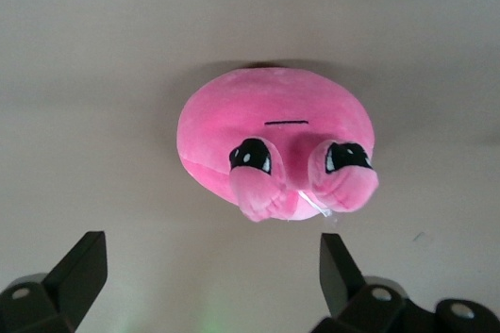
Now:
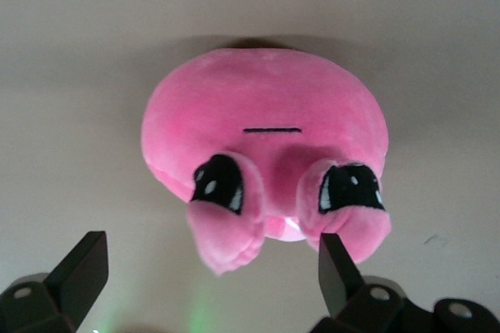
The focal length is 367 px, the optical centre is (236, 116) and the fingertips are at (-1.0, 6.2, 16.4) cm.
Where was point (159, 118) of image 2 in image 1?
[195, 120]
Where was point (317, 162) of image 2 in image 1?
[322, 142]
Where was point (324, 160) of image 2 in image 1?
[327, 140]
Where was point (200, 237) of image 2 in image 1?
[242, 191]
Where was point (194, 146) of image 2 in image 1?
[226, 138]
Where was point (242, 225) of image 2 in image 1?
[272, 182]
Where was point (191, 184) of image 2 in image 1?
[225, 167]
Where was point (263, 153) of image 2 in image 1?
[281, 139]
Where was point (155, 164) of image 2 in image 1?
[191, 158]
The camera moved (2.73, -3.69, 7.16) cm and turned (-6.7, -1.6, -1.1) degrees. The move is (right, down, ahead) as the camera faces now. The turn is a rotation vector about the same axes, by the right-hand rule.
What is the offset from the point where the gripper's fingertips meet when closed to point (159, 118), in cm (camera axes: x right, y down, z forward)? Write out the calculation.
Match in image 1: (195, 120)
Lens distortion: small
With the camera's turn undone = (195, 120) rotated by (6.7, 1.6, 1.1) degrees = (205, 76)
Shift in x = 205 - 159 = 46 px
Pixels from centre = 205 - 236 = -31 px
Depth = (focal length * move right - pixels from centre * move ahead) / shift = (367 * 2.73 - (-31) * 7.16) / 46 = (1001.91 - (-221.96)) / 46 = 1223.87 / 46 = 26.6 cm
Right of the camera = (x - centre x) * depth / focal length = (159 - 236) * 26.6 / 367 = -5.6 cm
Down from the camera = (y - centre y) * depth / focal length = (118 - 116) * 26.6 / 367 = 0.1 cm
From the fingertips = (right, down, depth) - fingertips = (-5.6, 0.1, 26.6) - (-1.0, 6.2, 16.4) = (-4.6, -6.1, 10.2) cm
Between the fingers? no
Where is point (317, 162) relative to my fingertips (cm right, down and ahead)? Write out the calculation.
Match in image 1: (322, 142)
Lens distortion: small
With the camera's turn undone = (322, 142) rotated by (6.7, 1.6, 1.1) degrees = (333, 101)
Shift in y = 101 - 162 = -61 px
Pixels from centre = 101 - 116 = -15 px
Depth = (focal length * move down - pixels from centre * move ahead) / shift = (367 * (-3.69) - (-15) * 7.16) / (-61) = (-1354.23 - (-107.4)) / (-61) = -1246.83 / (-61) = 20.4 cm
Right of the camera = (x - centre x) * depth / focal length = (317 - 236) * 20.4 / 367 = 4.5 cm
Down from the camera = (y - centre y) * depth / focal length = (162 - 116) * 20.4 / 367 = 2.6 cm
From the fingertips = (right, down, depth) - fingertips = (4.5, 2.6, 20.4) - (-1.0, 6.2, 16.4) = (5.5, -3.6, 4.0) cm
Between the fingers? no
